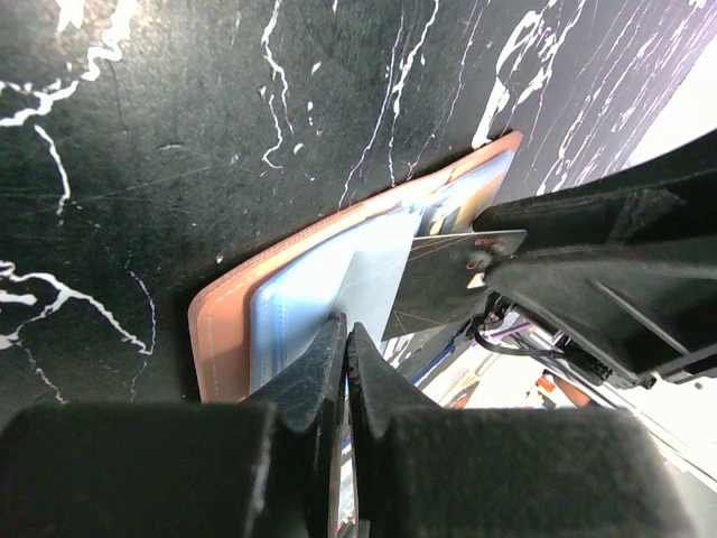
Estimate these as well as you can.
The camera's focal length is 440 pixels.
[request] the depth at the dark glossy credit card seen at (x=454, y=270)?
[reply] Its depth is about 168 mm.
[request] Estimate the camera's range to the reddish-brown card holder seen at (x=221, y=327).
[reply] It's 103 mm away.
[request] the depth at the surface at (x=517, y=133)?
[reply] Estimated at 185 mm.
[request] Checking: how far is the surface at (x=653, y=334) from the reddish-brown card holder seen at (x=221, y=327)?
[reply] It's about 167 mm.
[request] Has the surface at (x=299, y=37) got more than 200 mm of space between it and the camera?
[reply] no
[request] Length of the straight line joining the dark glossy credit card seen at (x=454, y=270) and the surface at (x=517, y=133)?
[reply] About 68 mm apart.
[request] distance from camera to the surface at (x=682, y=85)?
[reply] I'd say 536 mm.
